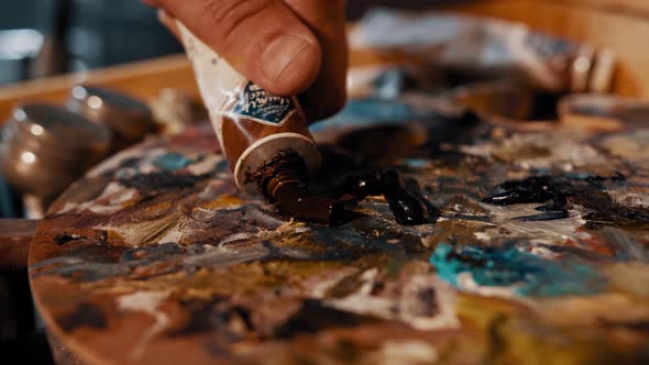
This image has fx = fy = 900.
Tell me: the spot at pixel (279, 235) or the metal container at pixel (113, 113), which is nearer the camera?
The spot at pixel (279, 235)
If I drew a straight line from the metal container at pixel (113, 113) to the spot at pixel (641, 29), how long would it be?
0.321 m
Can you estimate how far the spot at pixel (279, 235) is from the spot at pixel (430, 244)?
0.051 m
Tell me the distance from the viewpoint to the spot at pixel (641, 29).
0.551 m
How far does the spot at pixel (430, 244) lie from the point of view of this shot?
0.296 m
